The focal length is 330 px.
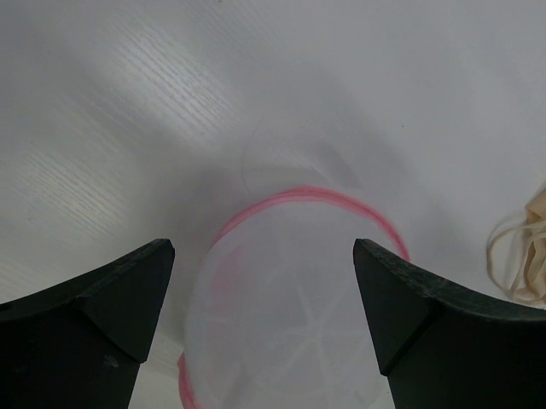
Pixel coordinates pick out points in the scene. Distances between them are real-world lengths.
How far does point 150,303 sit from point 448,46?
30.4 cm

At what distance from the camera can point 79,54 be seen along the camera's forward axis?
0.21 m

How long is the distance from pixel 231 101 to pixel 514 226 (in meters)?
0.32

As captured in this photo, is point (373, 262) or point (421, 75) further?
point (421, 75)

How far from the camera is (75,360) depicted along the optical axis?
0.08 meters

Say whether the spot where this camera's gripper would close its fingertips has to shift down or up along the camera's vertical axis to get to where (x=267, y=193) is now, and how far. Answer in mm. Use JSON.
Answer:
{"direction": "up", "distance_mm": 28}

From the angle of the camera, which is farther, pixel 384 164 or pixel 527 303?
pixel 527 303

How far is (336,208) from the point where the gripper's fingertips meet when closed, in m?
0.14

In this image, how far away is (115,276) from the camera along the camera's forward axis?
0.10 m

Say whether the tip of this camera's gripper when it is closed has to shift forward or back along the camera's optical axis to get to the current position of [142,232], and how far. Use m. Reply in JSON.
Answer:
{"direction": "forward", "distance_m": 0.090}

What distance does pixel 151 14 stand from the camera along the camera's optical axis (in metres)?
0.21

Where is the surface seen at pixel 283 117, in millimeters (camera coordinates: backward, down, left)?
(-252, -70, -6)

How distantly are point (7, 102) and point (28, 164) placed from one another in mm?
38

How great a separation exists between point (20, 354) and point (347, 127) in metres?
0.25

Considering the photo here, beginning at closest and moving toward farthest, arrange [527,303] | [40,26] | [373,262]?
[373,262] → [40,26] → [527,303]

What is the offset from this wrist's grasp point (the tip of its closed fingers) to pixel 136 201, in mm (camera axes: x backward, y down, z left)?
(-84, -22, 92)

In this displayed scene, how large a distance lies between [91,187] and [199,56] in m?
0.12

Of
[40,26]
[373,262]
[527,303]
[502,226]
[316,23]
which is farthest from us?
[527,303]

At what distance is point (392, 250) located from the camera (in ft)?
1.00

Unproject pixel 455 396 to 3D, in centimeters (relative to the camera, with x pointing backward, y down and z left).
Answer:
(-7.2, 4.1, -3.9)

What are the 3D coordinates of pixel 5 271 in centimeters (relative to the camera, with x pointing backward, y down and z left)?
(-22.0, 4.1, 18.0)

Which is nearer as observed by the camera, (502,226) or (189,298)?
(189,298)

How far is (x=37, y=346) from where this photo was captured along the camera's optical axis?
0.07m

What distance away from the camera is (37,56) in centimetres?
20.0

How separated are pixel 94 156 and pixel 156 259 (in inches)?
5.01

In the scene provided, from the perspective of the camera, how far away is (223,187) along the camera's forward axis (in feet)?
0.82

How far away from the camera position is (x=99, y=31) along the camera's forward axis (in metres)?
0.21
